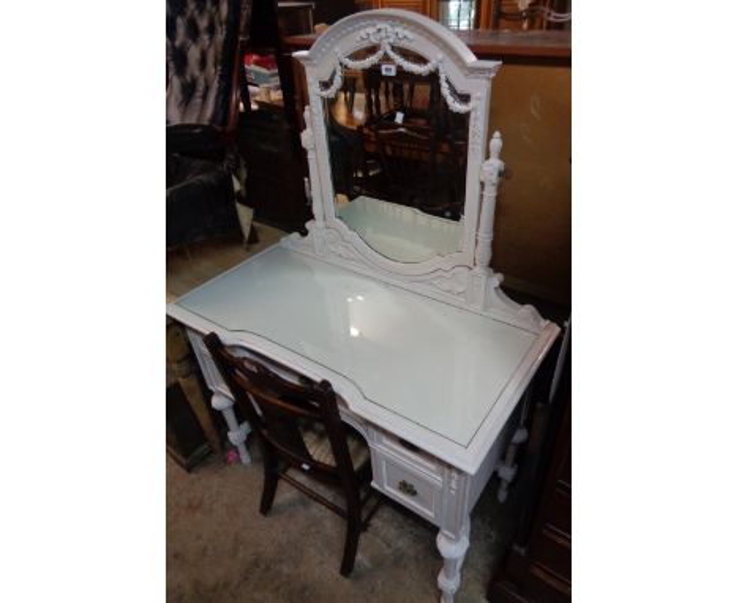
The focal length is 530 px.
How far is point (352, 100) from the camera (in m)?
1.444
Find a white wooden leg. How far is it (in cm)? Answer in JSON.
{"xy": [232, 425], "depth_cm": 182.8}
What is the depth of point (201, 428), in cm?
198.2
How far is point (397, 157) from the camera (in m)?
1.488
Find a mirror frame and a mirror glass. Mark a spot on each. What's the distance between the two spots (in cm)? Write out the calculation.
Mirror frame: at (480, 202), depth ≈ 134.7 cm
Mirror glass: at (398, 158), depth ≈ 148.8 cm
Offset across the image ≈ 25.2 cm
Depth offset = 148.8 − 134.7 = 14.1 cm
Total distance = √(offset across the image² + depth offset²) = √(25.2² + 14.1²) = 28.9 cm
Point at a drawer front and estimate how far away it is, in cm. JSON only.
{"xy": [406, 485], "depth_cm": 136.7}
